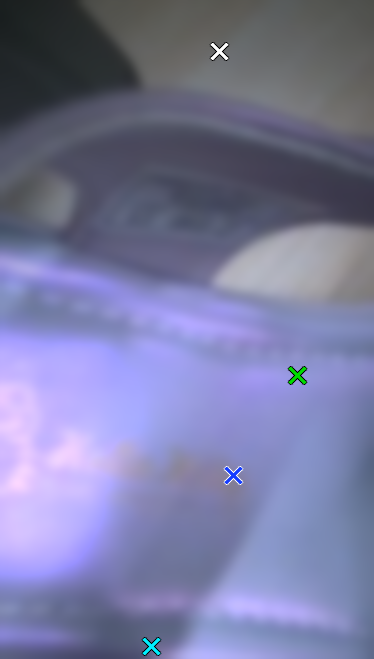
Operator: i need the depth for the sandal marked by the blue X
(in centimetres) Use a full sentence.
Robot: The camera sees the sandal marked by the blue X at a depth of 9.9 cm.
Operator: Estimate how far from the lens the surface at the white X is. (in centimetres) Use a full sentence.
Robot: The image puts the surface at the white X at a depth of 12.7 cm.
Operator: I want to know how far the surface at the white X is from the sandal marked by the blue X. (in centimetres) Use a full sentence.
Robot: The real-world distance between the surface at the white X and the sandal marked by the blue X is approximately 6.9 cm.
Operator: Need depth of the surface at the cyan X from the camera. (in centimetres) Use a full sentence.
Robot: Seen from the camera, the surface at the cyan X lies at a depth of 9.2 cm.
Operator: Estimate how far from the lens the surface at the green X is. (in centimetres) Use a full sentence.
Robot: The surface at the green X lies at roughly 10.6 cm from the camera.
